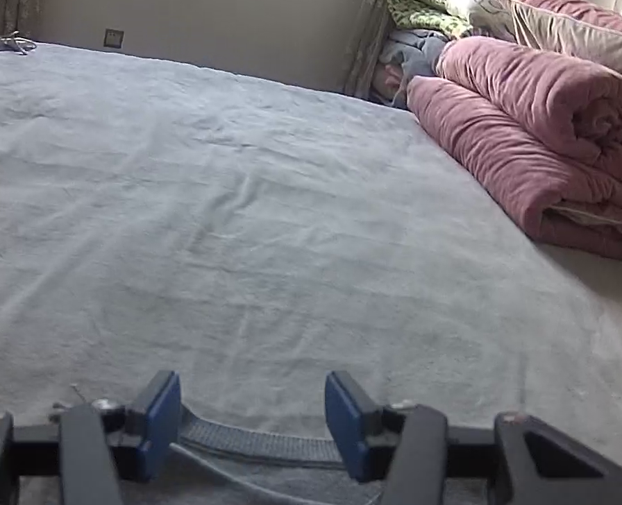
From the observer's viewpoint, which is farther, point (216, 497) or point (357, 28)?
point (357, 28)

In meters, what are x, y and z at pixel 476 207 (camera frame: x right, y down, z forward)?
(0.279, -0.076, 0.843)

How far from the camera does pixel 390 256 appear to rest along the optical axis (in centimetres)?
60.0

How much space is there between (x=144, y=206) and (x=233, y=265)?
13.2 centimetres

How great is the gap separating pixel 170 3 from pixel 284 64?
57.7 cm

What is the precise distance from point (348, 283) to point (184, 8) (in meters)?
1.951

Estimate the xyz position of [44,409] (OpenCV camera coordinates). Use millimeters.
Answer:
(-163, 98, 281)

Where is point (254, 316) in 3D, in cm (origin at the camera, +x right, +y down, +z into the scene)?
(-4.7, 5.4, 43.4)

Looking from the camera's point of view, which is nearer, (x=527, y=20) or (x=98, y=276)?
(x=98, y=276)

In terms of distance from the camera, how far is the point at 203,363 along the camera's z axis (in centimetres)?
36.7

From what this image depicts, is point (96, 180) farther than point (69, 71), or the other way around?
point (69, 71)

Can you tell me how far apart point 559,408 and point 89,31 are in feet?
7.464

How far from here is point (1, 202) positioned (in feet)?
1.519

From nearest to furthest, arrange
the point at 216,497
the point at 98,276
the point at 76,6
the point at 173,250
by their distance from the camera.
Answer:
the point at 216,497 < the point at 98,276 < the point at 173,250 < the point at 76,6

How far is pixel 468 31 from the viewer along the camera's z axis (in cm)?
151.2

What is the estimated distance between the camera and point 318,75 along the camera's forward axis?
87.95 inches

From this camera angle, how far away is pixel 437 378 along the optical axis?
0.427m

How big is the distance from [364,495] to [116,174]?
466 millimetres

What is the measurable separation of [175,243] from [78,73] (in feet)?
2.233

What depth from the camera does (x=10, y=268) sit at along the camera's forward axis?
38.4 centimetres

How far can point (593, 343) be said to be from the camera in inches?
21.85

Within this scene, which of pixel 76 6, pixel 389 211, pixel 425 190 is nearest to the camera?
pixel 389 211

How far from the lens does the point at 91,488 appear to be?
0.066 metres
